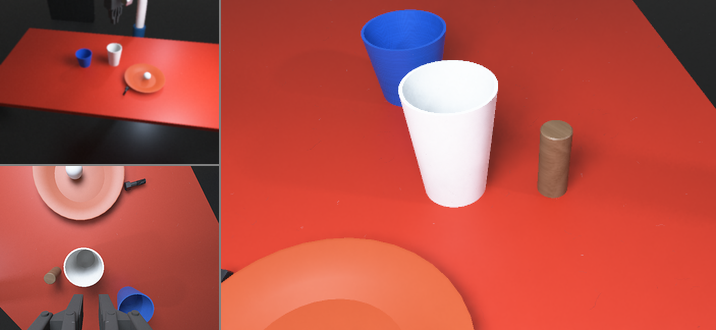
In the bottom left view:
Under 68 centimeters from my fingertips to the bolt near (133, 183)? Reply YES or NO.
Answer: YES
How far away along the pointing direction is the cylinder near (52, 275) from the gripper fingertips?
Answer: 20.2 centimeters
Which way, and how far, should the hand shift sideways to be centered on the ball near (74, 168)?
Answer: left 3.8 centimeters
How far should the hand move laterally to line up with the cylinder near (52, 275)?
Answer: left 9.2 centimeters
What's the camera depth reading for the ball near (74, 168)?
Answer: 30.6 centimeters
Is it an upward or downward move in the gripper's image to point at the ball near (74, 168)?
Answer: up
